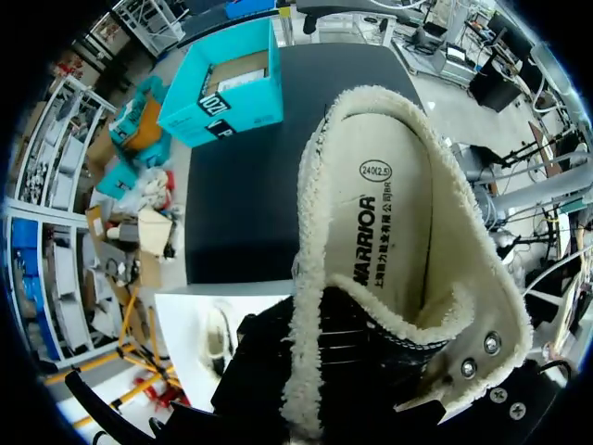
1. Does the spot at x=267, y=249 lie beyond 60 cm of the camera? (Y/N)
N
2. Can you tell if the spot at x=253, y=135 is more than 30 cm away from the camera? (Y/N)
Y
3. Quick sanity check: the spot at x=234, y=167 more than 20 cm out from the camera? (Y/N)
Y
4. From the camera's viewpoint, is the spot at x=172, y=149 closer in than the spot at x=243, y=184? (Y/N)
N
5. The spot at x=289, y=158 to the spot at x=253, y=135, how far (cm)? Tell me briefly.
About 12.5 cm apart.
